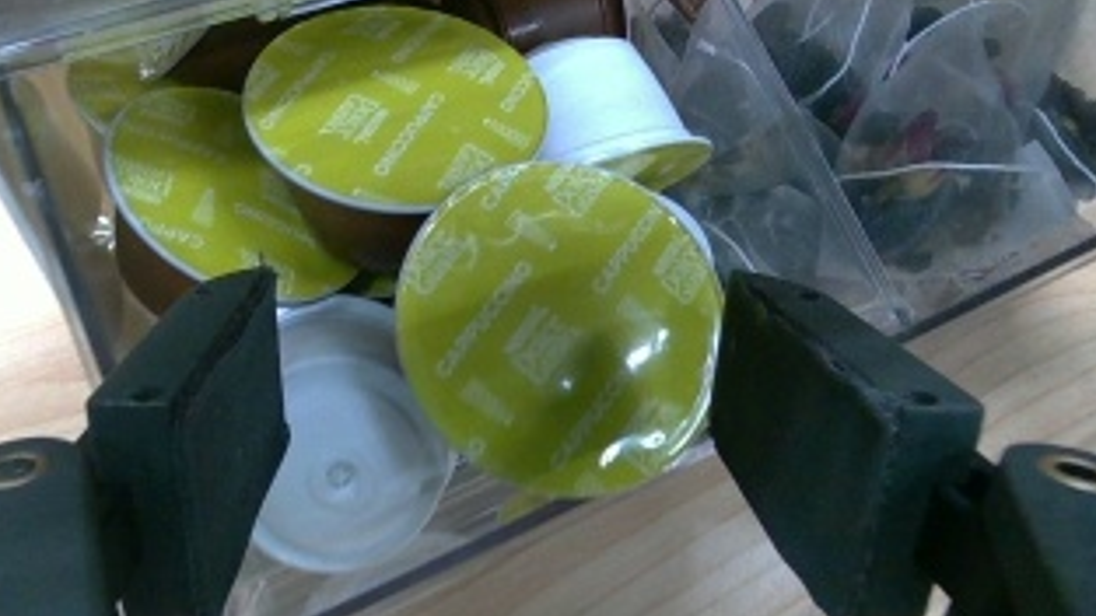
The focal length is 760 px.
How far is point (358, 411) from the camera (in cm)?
12.3
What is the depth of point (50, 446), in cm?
7.4
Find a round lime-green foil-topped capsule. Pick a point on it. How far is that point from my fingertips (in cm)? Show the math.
Where the fingertips would meet: at (485, 303), depth ≈ 10.8 cm
Round lime-green foil-topped capsule: at (558, 302), depth ≈ 11.6 cm
Ahead = object depth - fingertip depth = 11.6 - 10.8 = 0.8 cm
Right of the fingertips ≈ 1.2 cm
Down from the fingertips ≈ -0.1 cm
Straight-line distance = sqrt(ahead^2 + right^2 + down^2) = sqrt(0.8^2 + 1.2^2 + (-0.1)^2) = 1.4 cm
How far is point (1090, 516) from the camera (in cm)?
6.2
